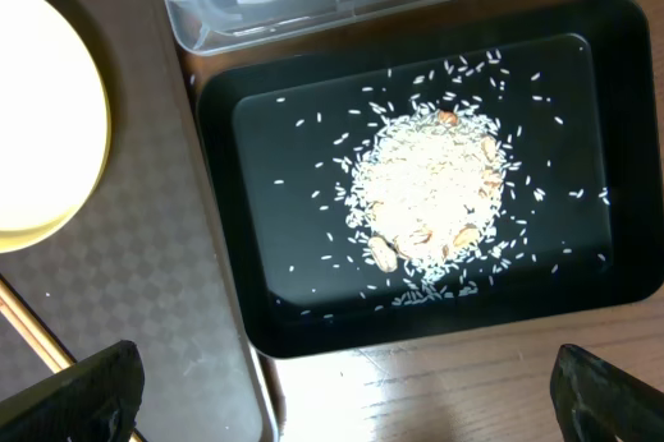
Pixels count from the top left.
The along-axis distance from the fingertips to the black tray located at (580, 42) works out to 23.1 cm.
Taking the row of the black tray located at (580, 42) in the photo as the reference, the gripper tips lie below it.
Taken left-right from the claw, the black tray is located 15.8 cm right.
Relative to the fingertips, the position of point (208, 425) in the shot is lower.
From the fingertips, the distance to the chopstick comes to 31.8 cm.
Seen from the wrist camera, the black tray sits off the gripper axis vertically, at 7.0 cm up.
